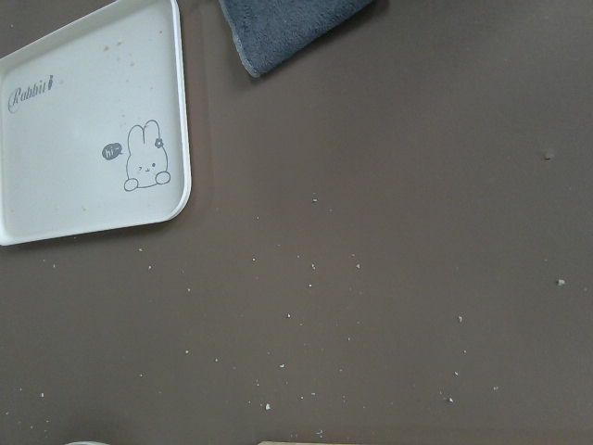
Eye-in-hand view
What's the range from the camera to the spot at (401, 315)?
The camera is 0.297 m from the spot at (401, 315).
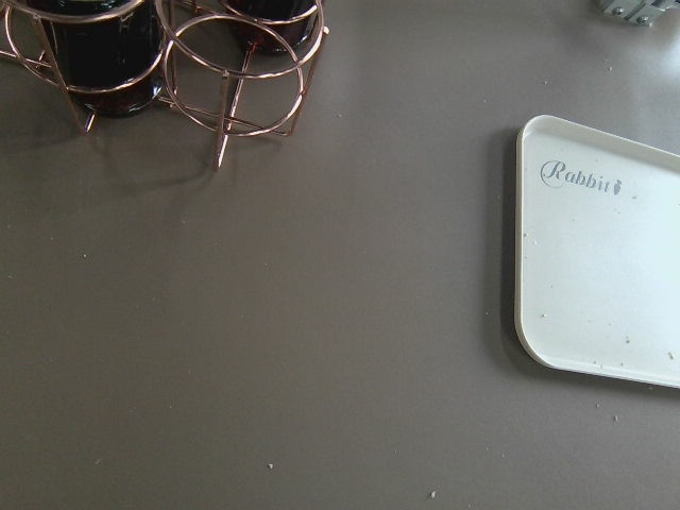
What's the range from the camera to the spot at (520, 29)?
The camera is 0.473 m from the spot at (520, 29).
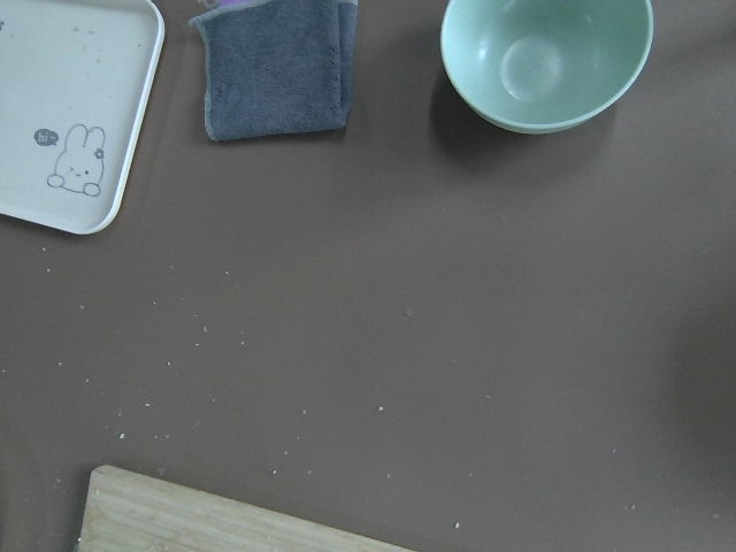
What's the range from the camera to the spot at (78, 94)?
The camera is 0.500 m from the spot at (78, 94).
